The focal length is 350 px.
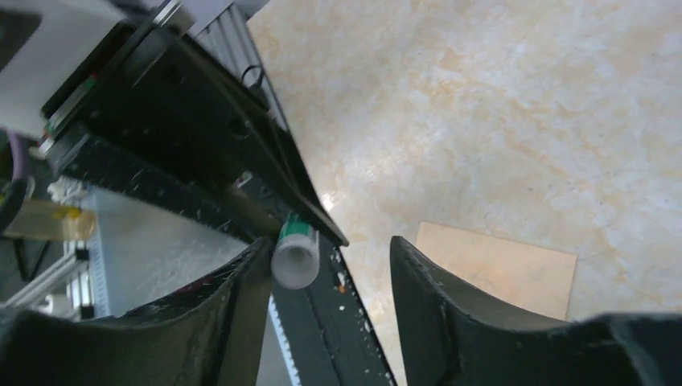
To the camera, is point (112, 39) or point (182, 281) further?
point (182, 281)

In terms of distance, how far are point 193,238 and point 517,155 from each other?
49.7cm

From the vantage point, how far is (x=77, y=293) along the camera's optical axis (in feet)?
2.281

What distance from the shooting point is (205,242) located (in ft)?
1.850

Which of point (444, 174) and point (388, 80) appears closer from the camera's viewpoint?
point (444, 174)

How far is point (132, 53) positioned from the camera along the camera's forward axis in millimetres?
122

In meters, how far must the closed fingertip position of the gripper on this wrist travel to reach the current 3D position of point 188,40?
0.108

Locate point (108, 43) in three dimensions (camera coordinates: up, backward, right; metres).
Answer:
(0.056, -0.126, -0.086)

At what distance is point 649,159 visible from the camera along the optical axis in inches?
13.04

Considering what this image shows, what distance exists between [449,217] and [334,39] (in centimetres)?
32.9

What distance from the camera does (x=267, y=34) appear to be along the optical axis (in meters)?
0.610

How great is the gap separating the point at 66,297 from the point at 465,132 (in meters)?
0.826

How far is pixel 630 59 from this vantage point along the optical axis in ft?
1.165

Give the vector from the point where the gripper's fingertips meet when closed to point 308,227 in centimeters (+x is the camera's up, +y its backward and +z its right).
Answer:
(0.5, -1.5, -1.1)

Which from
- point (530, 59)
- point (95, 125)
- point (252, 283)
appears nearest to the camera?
point (252, 283)

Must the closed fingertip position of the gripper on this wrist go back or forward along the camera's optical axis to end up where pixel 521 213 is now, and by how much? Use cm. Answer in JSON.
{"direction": "forward", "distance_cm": 22.3}

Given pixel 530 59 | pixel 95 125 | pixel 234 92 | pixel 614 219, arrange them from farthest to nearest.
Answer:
pixel 530 59
pixel 614 219
pixel 234 92
pixel 95 125

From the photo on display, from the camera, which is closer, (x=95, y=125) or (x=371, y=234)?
(x=95, y=125)

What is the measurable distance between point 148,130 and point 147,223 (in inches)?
22.49

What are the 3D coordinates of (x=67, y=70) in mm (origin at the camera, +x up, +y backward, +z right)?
(45, -125, -99)

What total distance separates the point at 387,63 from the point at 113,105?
41.4 cm

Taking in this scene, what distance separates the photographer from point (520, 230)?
0.369 m

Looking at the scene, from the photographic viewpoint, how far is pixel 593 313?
32.7 centimetres

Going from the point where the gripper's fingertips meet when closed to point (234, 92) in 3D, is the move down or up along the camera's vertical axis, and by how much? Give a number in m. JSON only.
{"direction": "up", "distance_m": 0.068}

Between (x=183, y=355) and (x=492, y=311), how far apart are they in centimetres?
6.2

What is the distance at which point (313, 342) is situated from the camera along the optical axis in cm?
44.2

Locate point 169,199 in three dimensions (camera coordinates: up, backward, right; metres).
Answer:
(-0.002, -0.151, -0.075)
